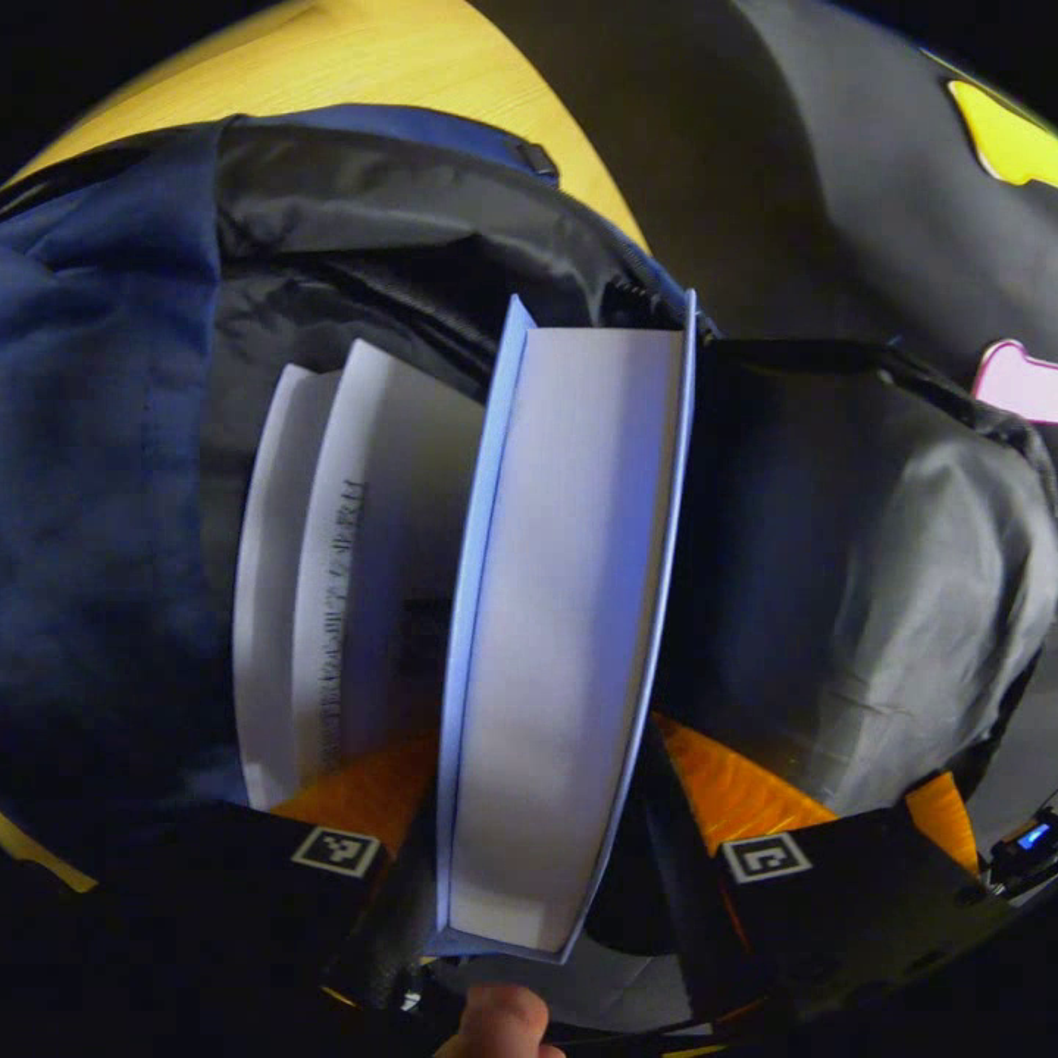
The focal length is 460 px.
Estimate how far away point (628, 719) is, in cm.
8.1
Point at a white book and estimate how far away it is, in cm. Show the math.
Location: (585, 626)
Opposite edges: (454, 613), (657, 643)
Apparent size = sqrt((657 - 454)**2 + (643 - 613)**2) = 205 px
Actual size ~ 3.9 cm
Distance from the camera = focal length * actual size / apparent size = 460 * 3.9 / 205 = 8.8 cm
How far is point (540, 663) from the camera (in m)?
0.085
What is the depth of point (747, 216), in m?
0.300
